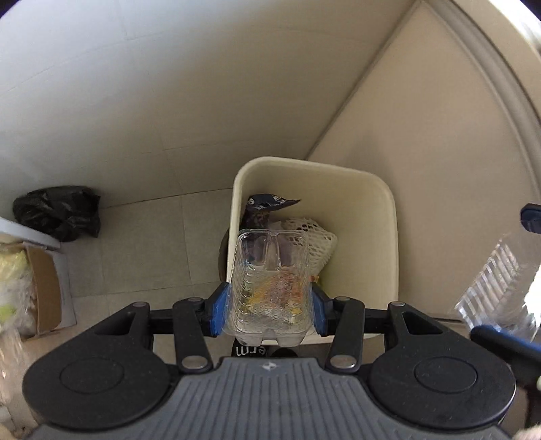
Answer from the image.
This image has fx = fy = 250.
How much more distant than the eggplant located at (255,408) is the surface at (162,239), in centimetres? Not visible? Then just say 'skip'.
skip
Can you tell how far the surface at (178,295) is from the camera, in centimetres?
69 cm
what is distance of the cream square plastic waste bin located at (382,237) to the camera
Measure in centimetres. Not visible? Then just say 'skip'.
31 cm
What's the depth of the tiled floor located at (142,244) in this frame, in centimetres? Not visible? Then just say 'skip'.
69 cm
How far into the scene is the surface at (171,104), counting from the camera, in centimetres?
30 cm
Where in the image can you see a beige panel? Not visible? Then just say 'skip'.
(423,152)
